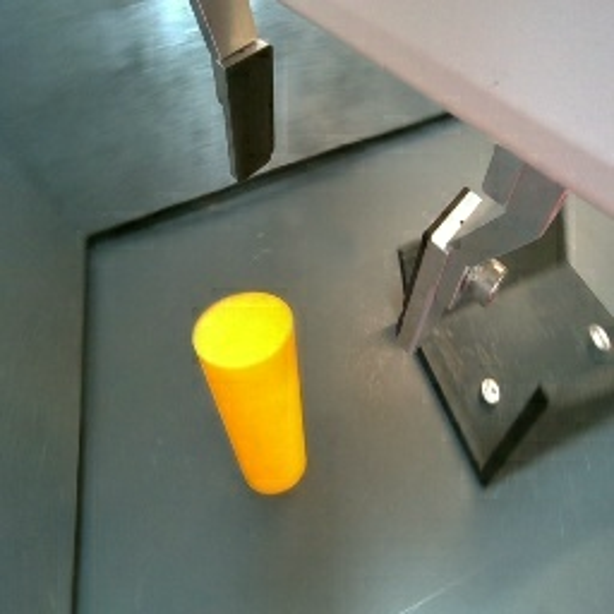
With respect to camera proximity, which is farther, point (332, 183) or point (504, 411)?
point (332, 183)

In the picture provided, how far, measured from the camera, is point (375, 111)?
32.6 cm

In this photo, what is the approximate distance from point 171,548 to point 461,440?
6.35 inches

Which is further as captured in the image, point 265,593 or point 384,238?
point 384,238

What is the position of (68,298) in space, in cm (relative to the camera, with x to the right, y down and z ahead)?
(-15.9, -0.6, 25.5)

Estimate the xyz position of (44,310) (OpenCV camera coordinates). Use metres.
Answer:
(-0.163, 0.000, 0.238)

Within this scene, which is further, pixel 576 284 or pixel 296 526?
pixel 576 284

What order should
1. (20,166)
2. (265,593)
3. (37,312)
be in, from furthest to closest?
(20,166), (37,312), (265,593)

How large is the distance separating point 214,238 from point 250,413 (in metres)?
0.175

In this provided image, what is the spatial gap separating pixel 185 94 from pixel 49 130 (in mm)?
104

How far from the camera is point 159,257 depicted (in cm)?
29.0

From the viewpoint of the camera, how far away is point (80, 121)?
0.935 feet

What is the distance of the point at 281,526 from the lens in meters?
0.195

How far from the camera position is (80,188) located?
0.947ft

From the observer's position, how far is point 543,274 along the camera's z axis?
0.821 feet

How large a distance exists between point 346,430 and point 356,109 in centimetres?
21.1

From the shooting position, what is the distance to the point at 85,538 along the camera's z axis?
0.197m

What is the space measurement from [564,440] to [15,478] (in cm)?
28.6

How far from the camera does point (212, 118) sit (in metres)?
0.301

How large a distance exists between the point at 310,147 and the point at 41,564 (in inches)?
10.77

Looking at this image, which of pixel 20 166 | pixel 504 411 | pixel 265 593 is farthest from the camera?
pixel 20 166

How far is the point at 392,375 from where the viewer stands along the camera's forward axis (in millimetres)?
231

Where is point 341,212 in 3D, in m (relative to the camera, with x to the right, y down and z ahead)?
(0.033, -0.058, 0.300)
